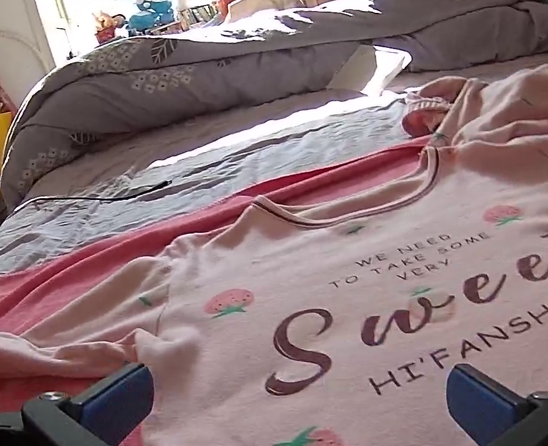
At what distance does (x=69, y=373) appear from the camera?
26.2cm

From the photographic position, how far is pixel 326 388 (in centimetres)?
20.9

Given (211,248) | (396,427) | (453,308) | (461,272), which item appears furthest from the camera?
(211,248)

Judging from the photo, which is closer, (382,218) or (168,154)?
(382,218)

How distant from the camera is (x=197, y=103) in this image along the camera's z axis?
3.234ft

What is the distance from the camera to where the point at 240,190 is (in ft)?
1.652

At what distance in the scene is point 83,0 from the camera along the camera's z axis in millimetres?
2728

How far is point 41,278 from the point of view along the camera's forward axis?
1.414 feet

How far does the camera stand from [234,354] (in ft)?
0.824

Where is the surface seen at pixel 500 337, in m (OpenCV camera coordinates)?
(0.113, 0.056, 0.204)

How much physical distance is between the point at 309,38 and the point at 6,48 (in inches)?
78.22

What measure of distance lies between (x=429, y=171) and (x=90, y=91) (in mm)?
831

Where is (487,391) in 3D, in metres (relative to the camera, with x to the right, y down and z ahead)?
(0.056, 0.043, 0.104)

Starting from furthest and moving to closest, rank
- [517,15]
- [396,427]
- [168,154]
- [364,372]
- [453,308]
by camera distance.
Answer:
[517,15], [168,154], [453,308], [364,372], [396,427]

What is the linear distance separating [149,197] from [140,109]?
0.457 metres

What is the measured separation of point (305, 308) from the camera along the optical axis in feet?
0.902

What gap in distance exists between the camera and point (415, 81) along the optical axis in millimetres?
902

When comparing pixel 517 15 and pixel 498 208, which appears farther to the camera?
pixel 517 15

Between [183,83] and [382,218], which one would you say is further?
[183,83]

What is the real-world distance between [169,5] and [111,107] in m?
2.213

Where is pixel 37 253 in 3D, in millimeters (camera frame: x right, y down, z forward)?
(-297, 33, 520)

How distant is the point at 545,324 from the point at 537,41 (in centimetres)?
102.4

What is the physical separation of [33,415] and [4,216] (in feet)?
7.200
